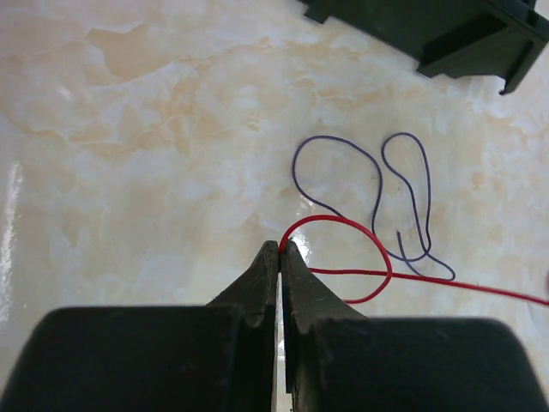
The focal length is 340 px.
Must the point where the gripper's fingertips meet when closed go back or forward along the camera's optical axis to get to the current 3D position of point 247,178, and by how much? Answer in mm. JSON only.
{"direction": "forward", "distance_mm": 57}

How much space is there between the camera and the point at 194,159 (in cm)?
19.6

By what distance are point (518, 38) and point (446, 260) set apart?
0.154 m

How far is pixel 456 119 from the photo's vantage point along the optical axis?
0.832ft

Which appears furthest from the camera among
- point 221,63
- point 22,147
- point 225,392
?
point 221,63

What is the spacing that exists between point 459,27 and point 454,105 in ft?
0.257

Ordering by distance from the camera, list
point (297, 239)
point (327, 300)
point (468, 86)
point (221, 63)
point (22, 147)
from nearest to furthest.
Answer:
point (327, 300) < point (22, 147) < point (221, 63) < point (297, 239) < point (468, 86)

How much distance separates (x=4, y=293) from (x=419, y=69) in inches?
11.19

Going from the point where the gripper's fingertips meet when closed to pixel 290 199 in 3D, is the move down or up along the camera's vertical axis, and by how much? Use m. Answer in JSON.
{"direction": "up", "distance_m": 0.024}

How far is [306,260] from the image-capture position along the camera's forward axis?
222mm

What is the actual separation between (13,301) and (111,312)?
187 mm

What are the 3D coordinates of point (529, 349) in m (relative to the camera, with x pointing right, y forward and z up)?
(0.219, 0.290, -0.125)

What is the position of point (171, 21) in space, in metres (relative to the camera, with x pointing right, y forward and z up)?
(-0.061, 0.189, 0.105)

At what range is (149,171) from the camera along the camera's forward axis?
0.621 ft

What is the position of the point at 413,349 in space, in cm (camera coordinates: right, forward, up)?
(1.3, 3.1, -1.4)

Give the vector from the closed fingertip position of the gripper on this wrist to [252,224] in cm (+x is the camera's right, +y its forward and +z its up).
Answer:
(-1.7, 6.0, 0.8)

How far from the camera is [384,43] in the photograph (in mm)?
231

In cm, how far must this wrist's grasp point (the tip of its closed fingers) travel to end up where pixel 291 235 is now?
6.9

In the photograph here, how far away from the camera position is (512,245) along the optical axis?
0.278 m

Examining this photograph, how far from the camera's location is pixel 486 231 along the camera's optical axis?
0.268 metres

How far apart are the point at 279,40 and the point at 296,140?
6.2 cm

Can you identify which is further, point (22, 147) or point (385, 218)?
point (385, 218)

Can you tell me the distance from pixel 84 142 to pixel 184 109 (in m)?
0.056

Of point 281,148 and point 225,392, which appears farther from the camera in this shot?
point 281,148

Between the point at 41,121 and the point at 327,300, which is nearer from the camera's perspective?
the point at 327,300

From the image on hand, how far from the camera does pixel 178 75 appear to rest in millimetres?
191

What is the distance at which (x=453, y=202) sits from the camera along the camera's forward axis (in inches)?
10.09
